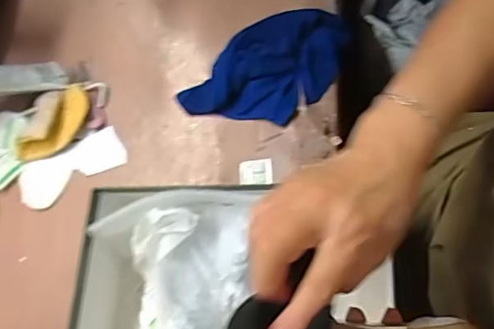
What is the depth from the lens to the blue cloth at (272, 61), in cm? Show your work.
Opposite edges: (190, 116), (329, 13)
True size across the line of sight ~ 21.7 cm
Size in the image = sqrt((329 - 190)**2 + (116 - 13)**2) = 173 px
Focal length ~ 500 px
Distance = focal length * true size / size in the image = 500 * 21.7 / 173 = 62.7 cm
